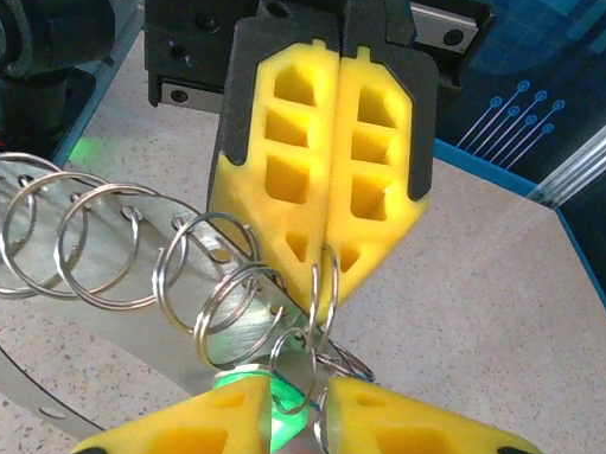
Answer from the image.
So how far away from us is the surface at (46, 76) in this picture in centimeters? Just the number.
33
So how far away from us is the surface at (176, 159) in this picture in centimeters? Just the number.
45
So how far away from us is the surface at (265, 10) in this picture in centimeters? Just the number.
12
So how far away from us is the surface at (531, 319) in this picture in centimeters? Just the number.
56
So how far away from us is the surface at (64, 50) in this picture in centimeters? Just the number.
30
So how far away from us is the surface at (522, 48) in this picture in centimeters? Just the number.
67
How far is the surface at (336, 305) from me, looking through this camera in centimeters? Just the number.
10
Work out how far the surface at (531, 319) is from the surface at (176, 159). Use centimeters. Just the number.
45
